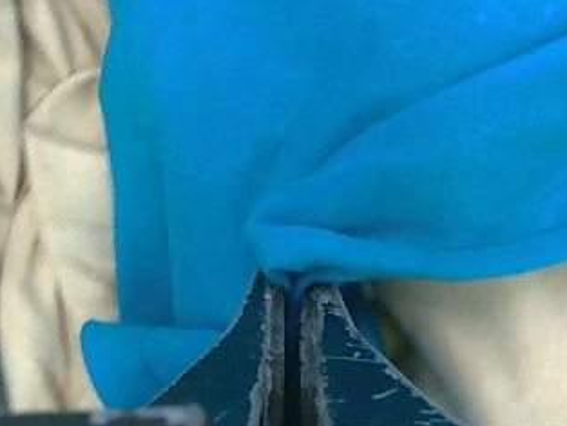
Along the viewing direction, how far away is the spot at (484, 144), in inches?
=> Seen from the camera, the spot at (484, 144) lies at a depth of 5.3 inches.
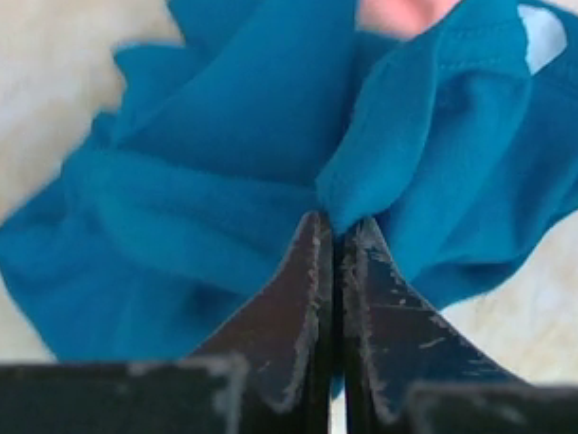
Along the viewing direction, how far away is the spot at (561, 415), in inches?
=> Seen from the camera, the spot at (561, 415) lies at a depth of 1.3 inches.
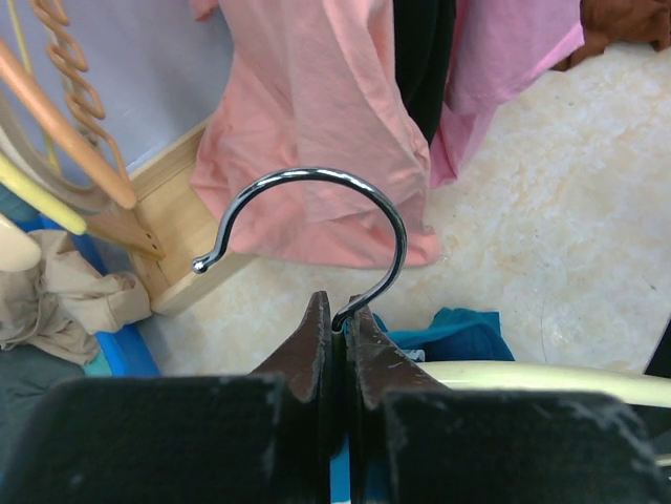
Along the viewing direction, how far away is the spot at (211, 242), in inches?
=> Seen from the camera, the spot at (211, 242) lies at a depth of 25.3 inches.
